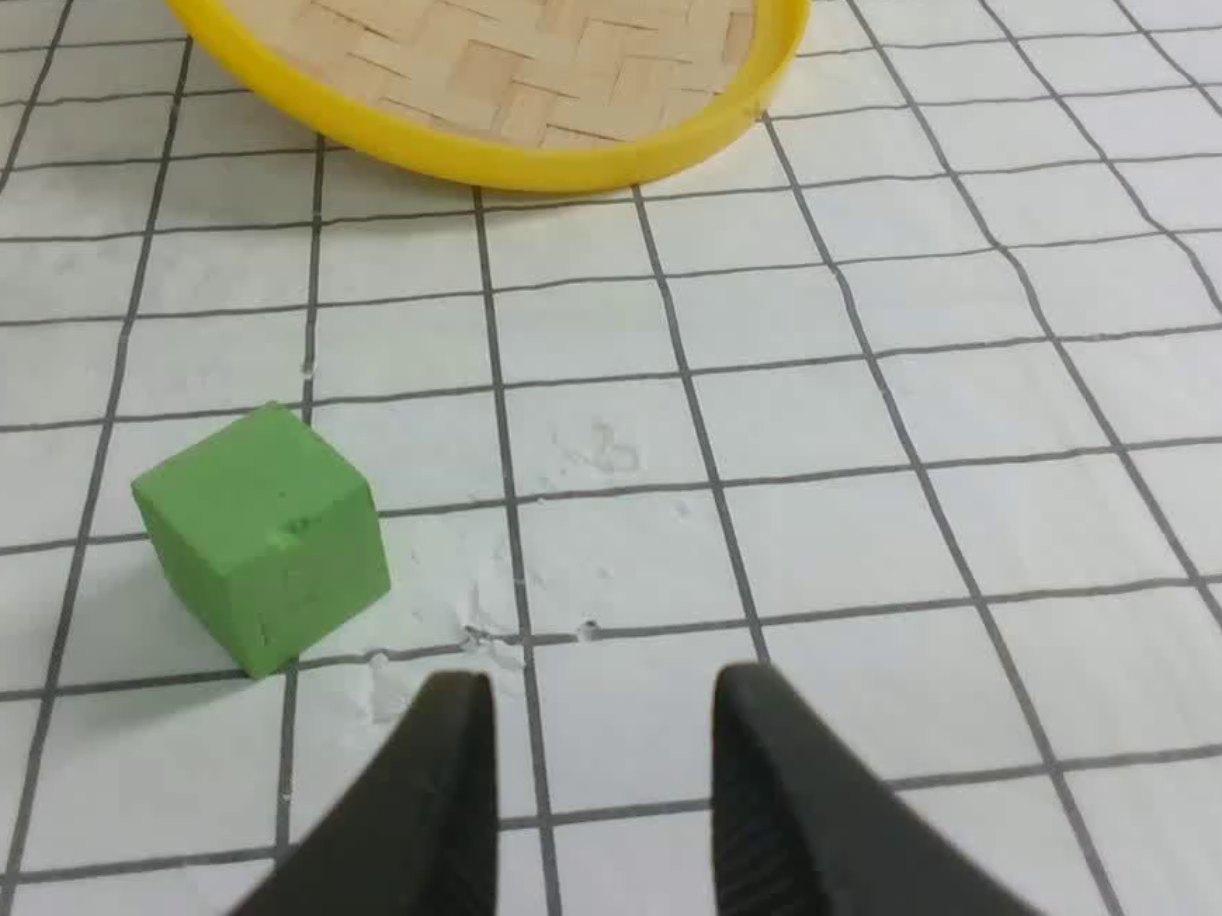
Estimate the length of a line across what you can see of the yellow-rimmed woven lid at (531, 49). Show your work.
Physical size ≈ 18.7 cm
Edge pixels: (207, 49), (797, 49)
Size in pixels = 797 - 207 = 590 px
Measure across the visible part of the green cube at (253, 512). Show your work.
Physical size ≈ 4.7 cm
Edge pixels: (201, 440), (338, 628)
Size in pixels = √((338 - 201)² + (628 - 440)²) = 233 px
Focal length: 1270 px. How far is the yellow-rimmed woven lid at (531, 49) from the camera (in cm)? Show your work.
Distance from the camera = focal length · physical size / size in pixels = 1270 · 18.7 / 590 = 40.3 cm
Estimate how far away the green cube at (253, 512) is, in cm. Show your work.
Distance from the camera = focal length · physical size / size in pixels = 1270 · 4.7 / 233 = 25.6 cm
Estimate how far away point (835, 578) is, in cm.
27.3
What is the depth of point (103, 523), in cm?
29.0
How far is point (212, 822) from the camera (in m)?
0.23
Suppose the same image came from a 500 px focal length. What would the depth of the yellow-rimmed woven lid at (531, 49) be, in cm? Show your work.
Distance from the camera = focal length · physical size / size in pixels = 500 · 18.7 / 590 = 15.8 cm
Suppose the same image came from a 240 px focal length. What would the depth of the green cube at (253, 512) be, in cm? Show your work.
Distance from the camera = focal length · physical size / size in pixels = 240 · 4.7 / 233 = 4.8 cm
